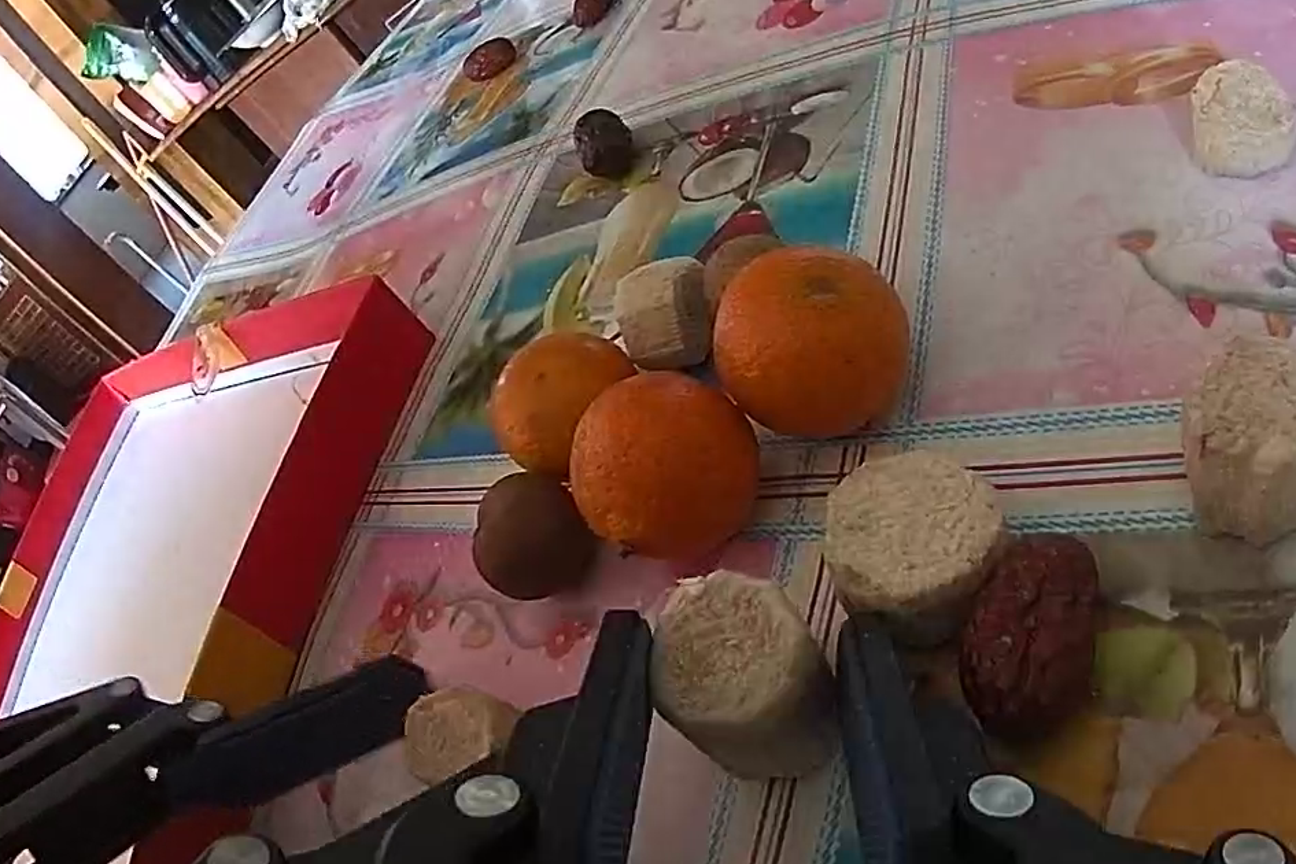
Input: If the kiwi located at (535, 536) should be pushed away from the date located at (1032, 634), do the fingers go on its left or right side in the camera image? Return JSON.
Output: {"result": "right"}
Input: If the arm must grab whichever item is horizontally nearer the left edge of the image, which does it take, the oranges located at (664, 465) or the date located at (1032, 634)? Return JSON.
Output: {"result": "the oranges"}
